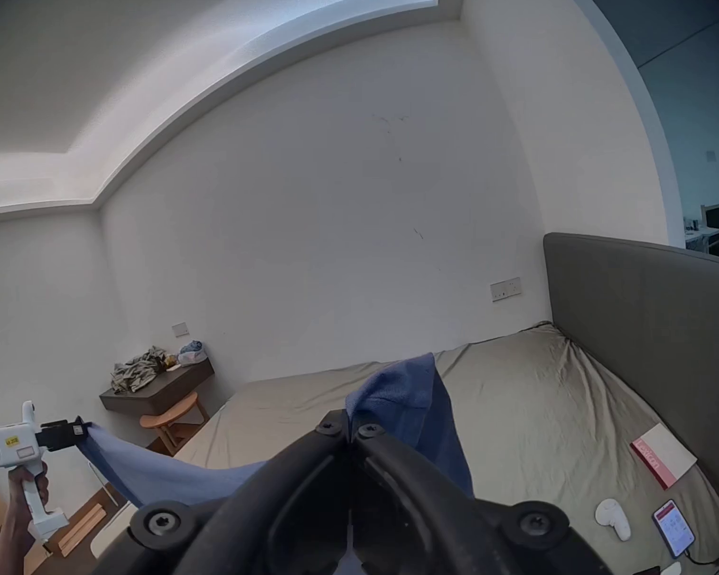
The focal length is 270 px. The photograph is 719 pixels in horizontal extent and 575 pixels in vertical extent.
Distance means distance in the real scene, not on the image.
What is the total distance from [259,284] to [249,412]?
0.75 meters

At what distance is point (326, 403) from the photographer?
1.23m

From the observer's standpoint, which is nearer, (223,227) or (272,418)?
(272,418)

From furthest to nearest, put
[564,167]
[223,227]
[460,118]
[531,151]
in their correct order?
[223,227]
[460,118]
[531,151]
[564,167]

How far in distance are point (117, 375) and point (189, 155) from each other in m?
1.71

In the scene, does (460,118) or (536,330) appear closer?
(460,118)

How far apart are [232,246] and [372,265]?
34.39 inches

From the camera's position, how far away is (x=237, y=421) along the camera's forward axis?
4.068 feet

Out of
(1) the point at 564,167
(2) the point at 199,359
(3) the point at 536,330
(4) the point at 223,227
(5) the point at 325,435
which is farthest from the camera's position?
(2) the point at 199,359

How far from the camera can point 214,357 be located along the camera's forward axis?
1753mm

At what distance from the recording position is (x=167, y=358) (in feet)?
5.73

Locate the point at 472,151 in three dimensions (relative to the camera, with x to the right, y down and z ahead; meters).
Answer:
(0.584, -0.700, 1.203)

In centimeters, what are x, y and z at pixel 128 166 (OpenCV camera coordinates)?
(-177.1, -97.0, 144.6)

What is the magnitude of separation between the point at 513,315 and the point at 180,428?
284.0cm

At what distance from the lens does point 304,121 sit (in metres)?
1.31

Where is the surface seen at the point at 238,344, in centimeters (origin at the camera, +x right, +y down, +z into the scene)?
(-82.4, 38.4, 168.3)

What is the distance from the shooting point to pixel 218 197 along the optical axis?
1.49 m

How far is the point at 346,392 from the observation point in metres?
1.29

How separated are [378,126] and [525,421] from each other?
146.4 centimetres

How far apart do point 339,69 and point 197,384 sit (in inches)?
86.36

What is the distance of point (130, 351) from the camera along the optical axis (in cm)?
194.3

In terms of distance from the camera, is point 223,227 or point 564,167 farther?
point 223,227

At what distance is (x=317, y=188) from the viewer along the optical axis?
1381 millimetres
